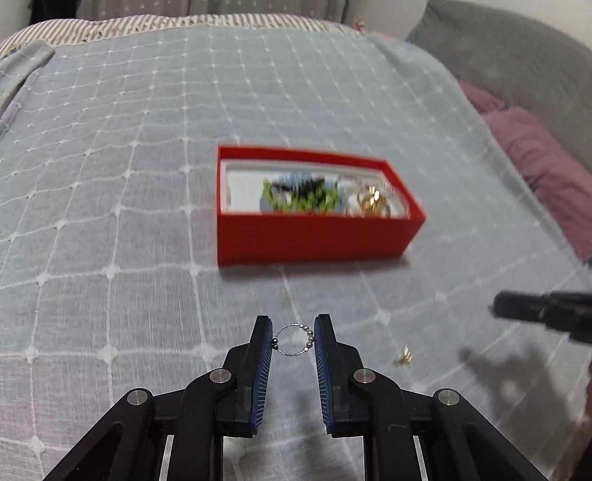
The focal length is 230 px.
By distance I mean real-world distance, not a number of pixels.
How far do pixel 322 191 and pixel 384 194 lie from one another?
0.074 meters

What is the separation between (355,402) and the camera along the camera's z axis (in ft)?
0.215

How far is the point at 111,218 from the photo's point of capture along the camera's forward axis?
0.218 meters

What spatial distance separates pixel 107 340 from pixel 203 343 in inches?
2.88

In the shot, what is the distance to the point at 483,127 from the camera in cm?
46.4

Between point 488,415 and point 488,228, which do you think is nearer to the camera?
point 488,415

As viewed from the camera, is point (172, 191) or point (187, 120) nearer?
point (172, 191)

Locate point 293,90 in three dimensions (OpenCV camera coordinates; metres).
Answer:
(-0.007, -0.346, 0.525)

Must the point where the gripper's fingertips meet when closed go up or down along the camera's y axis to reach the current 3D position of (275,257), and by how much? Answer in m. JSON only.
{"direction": "up", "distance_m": 0.026}

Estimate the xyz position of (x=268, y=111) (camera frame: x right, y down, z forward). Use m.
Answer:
(-0.051, -0.250, 0.451)

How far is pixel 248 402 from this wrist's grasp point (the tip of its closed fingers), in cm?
6.8

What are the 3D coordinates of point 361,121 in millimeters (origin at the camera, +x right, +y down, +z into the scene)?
(135, -257, 500)

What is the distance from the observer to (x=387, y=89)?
0.577 metres

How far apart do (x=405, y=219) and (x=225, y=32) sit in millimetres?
743

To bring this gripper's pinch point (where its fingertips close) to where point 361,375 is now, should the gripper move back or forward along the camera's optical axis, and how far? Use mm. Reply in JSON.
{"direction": "back", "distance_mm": 58}

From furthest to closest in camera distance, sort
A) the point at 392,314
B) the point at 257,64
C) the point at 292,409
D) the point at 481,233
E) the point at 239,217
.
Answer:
the point at 257,64 → the point at 481,233 → the point at 392,314 → the point at 239,217 → the point at 292,409

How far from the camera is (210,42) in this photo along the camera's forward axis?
538 millimetres

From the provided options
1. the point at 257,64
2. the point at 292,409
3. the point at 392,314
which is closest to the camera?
the point at 292,409

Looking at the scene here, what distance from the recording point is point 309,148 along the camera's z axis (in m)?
0.380

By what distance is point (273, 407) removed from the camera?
0.148m

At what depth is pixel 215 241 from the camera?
225mm

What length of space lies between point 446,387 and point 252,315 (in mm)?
170

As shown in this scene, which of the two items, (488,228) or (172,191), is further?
(488,228)

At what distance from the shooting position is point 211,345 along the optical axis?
168mm

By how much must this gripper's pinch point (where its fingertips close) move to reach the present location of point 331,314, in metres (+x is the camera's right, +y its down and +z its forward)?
(0.028, 0.018, 0.074)

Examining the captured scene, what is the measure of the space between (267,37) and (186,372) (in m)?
0.794

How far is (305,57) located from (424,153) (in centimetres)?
40.9
